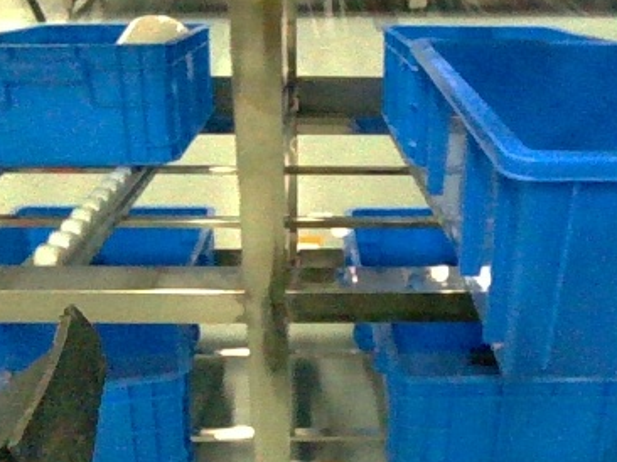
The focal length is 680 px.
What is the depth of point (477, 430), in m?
0.903
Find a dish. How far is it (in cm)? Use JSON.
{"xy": [152, 29], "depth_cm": 117.9}
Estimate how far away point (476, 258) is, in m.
0.569
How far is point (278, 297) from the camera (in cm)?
62.6
